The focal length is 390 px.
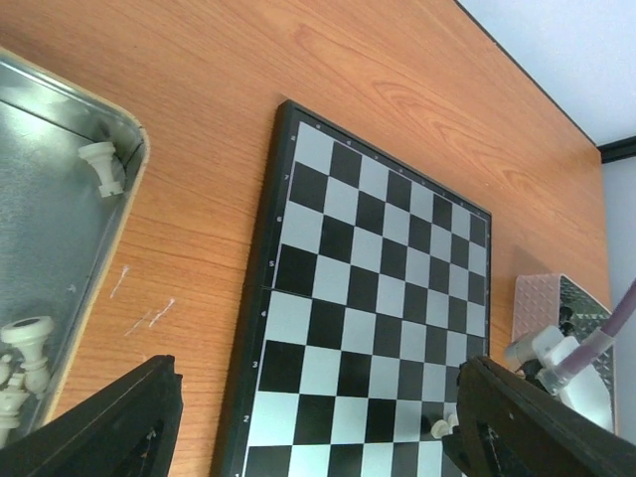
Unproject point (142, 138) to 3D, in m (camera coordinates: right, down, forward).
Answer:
(-0.082, -0.048, 0.183)

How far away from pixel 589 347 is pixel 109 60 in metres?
0.344

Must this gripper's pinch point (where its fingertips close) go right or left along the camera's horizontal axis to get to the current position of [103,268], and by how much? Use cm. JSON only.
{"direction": "left", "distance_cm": 9.2}

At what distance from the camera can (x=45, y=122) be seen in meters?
0.204

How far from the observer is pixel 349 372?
0.934ft

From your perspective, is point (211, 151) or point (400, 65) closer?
point (211, 151)

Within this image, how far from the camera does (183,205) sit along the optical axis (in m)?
0.246

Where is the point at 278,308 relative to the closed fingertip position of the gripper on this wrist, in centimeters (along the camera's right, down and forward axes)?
(-2.5, 1.1, 16.3)

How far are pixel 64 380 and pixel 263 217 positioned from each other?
0.497 ft

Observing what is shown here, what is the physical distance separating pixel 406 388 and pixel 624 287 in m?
0.636

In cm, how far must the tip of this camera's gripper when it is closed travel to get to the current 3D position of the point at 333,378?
19.2

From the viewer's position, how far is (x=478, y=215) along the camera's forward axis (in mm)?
423

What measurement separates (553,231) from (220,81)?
525mm

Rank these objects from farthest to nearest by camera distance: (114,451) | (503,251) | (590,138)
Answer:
(590,138)
(503,251)
(114,451)

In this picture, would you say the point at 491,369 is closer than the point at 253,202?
Yes

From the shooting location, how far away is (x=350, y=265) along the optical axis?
0.988 ft

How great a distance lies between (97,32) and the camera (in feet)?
0.756

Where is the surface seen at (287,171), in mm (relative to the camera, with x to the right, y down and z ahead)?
(-19, -49, 280)

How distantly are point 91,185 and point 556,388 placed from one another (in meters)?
0.291

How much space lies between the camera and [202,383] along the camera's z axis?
23.7 centimetres

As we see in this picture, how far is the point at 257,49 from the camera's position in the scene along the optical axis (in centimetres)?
29.9

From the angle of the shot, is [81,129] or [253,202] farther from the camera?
[253,202]

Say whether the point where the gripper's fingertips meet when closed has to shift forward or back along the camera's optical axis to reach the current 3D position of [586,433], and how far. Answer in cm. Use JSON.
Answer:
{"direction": "back", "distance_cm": 3.7}

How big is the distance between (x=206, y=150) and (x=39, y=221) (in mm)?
106

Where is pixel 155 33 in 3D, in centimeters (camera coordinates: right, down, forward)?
(-10.4, -13.5, 25.2)

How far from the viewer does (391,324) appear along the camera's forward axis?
31.8 centimetres

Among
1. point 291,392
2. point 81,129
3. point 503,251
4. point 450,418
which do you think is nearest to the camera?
point 81,129
